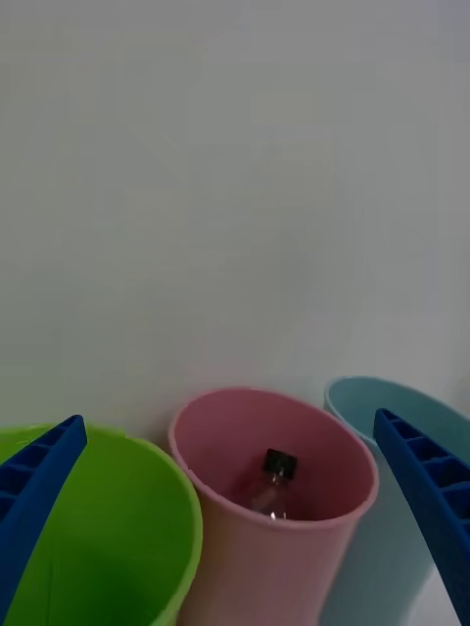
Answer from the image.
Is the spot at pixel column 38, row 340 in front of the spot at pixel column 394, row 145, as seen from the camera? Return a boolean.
true
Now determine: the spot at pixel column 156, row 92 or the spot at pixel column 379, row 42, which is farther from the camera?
spot at pixel column 379, row 42
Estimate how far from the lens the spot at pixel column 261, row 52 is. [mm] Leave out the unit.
290
